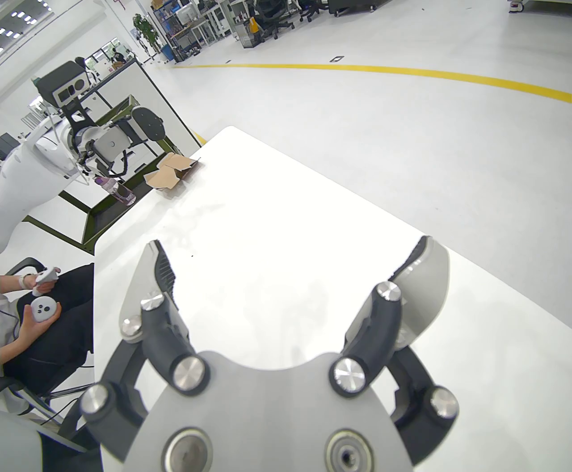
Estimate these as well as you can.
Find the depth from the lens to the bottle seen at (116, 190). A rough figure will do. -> 96 cm
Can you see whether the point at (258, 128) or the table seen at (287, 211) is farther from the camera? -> The point at (258, 128)
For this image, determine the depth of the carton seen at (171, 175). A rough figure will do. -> 61 cm
